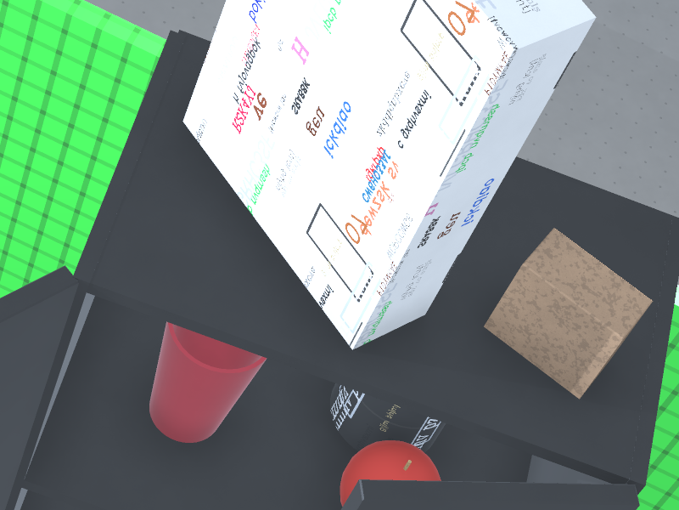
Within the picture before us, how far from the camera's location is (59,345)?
49.91 inches

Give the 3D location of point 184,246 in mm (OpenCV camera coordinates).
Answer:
(-93, -5, 1246)

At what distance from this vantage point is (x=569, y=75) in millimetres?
3345

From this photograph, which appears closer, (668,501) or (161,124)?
(161,124)

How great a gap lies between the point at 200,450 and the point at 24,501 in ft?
0.887

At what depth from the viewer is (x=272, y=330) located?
1230mm

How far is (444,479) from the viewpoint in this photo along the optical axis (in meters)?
1.497

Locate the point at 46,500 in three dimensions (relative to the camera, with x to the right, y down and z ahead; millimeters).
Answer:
(-237, 198, 1672)

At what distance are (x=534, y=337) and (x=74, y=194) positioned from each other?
656mm

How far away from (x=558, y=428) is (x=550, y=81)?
257 mm

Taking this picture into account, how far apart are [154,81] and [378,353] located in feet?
0.757

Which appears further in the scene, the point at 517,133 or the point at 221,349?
the point at 221,349

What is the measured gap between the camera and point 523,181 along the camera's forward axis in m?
1.352

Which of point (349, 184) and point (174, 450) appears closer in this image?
point (349, 184)

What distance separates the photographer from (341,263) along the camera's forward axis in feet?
3.976

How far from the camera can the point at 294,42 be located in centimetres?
116.8

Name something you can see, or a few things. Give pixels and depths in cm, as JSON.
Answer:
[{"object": "box", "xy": [376, 133], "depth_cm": 113.6}]

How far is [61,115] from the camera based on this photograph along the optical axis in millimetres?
1729
